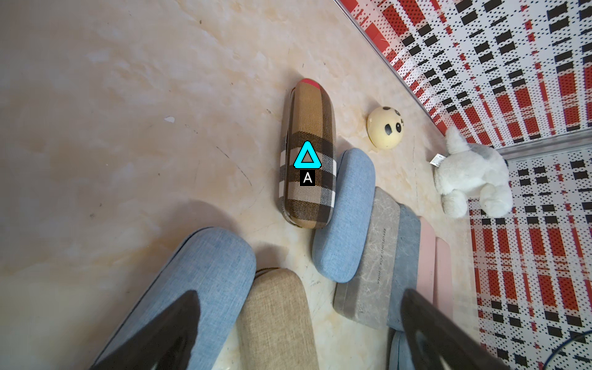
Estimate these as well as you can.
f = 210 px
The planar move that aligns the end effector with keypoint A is 0.9 cm to the right and 1.8 cm up.
